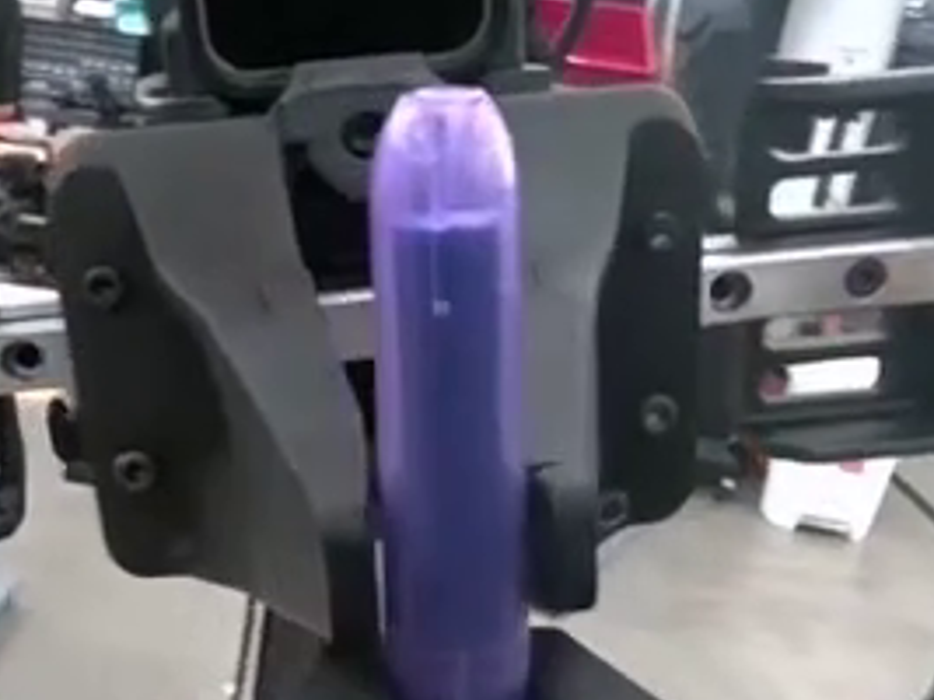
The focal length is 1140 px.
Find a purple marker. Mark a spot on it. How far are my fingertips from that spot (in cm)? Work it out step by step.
Where the fingertips would meet: pixel (460, 691), depth ~ 11.0 cm
Purple marker: pixel (446, 586), depth ~ 8.7 cm
Ahead = object depth - fingertip depth = 8.7 - 11.0 = -2.3 cm
Right of the fingertips ~ -0.3 cm
Down from the fingertips ~ -1.2 cm
Distance = sqrt(ahead**2 + right**2 + down**2) = sqrt((-2.3)**2 + (-0.3)**2 + (-1.2)**2) = 2.6 cm
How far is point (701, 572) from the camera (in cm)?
347.4
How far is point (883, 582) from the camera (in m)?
3.602
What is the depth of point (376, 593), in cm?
10.0
